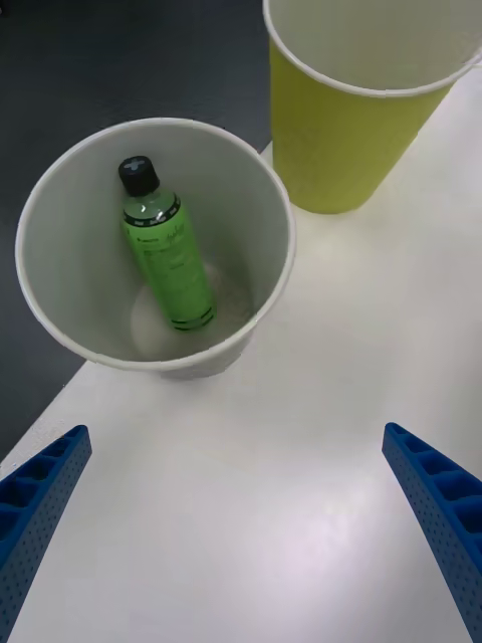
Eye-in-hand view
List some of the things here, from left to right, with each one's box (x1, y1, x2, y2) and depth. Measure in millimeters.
1. white paper cup: [16, 119, 295, 379]; 364 mm
2. green bottle: [118, 156, 215, 332]; 355 mm
3. yellow-green paper cup: [264, 0, 482, 213]; 513 mm

